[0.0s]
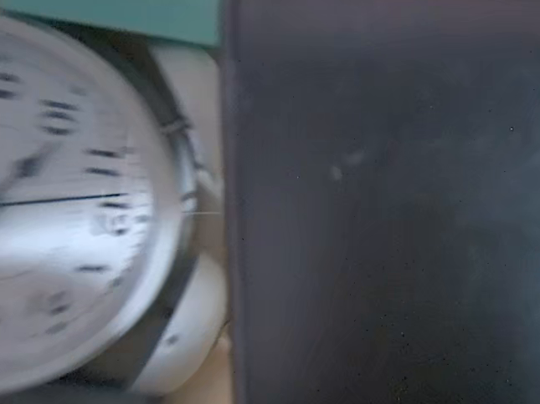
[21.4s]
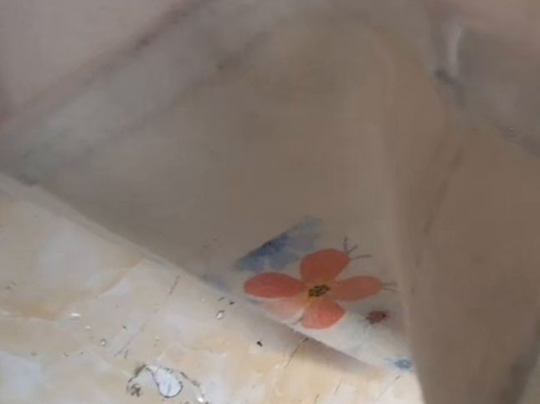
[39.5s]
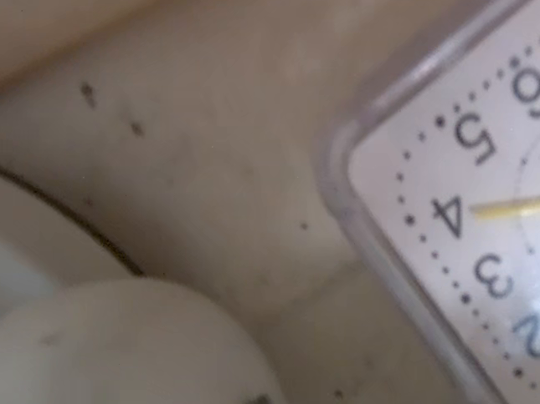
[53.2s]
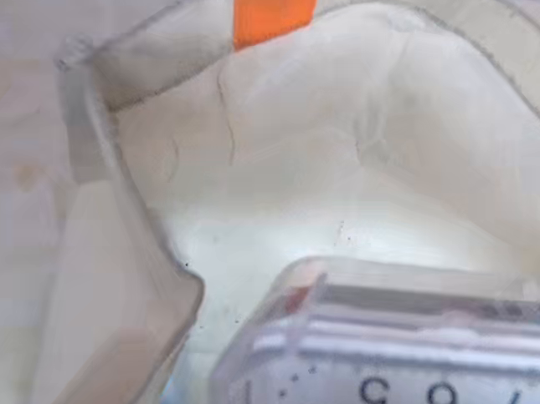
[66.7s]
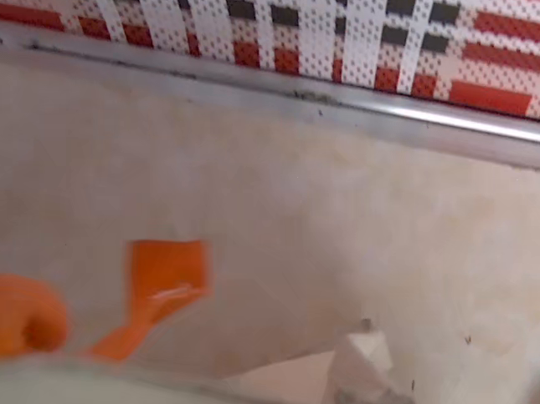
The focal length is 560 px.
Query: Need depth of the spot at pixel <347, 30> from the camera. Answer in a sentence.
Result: The spot at pixel <347, 30> appears at a camera distance of 42.5 centimeters.
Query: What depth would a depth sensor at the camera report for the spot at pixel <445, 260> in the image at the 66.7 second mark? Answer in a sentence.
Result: Measured from the camera, the spot at pixel <445, 260> in the image at the 66.7 second mark is 37.9 centimeters away.
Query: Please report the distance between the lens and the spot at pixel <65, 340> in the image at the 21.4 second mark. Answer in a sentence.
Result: The camera is separated from the spot at pixel <65, 340> in the image at the 21.4 second mark by 23.9 centimeters.
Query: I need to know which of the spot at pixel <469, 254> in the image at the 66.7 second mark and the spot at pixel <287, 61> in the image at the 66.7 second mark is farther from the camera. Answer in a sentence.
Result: Between the spot at pixel <469, 254> in the image at the 66.7 second mark and the spot at pixel <287, 61> in the image at the 66.7 second mark, the one lying at greater depth is the spot at pixel <287, 61> in the image at the 66.7 second mark.
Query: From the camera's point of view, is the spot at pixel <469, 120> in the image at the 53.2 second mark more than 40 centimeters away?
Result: No
